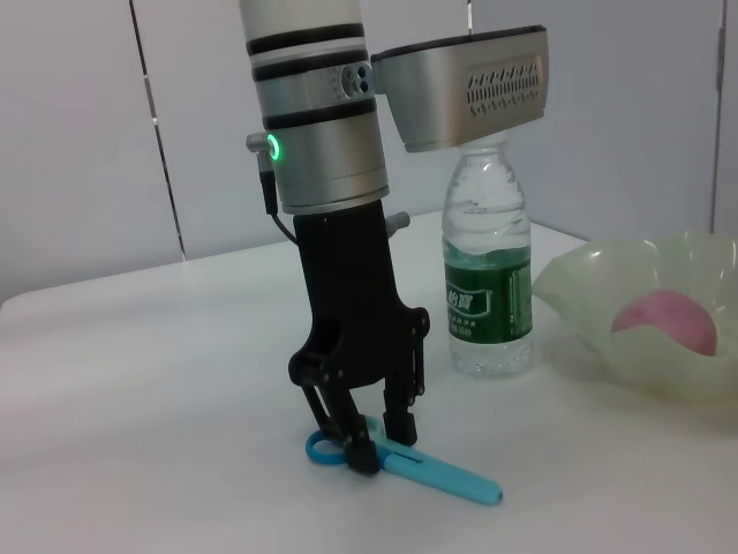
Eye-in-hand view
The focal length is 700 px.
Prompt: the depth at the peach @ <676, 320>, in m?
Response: 0.447 meters.

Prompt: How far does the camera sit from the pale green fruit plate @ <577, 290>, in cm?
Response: I'd say 52.7 centimeters.

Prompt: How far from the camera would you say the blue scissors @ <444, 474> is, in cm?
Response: Close to 37.5 centimeters.

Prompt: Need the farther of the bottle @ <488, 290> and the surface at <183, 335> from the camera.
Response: The surface at <183, 335> is the more distant one.

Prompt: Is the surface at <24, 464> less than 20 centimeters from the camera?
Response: no

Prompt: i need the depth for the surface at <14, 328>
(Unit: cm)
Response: About 67.7 centimeters from the camera.

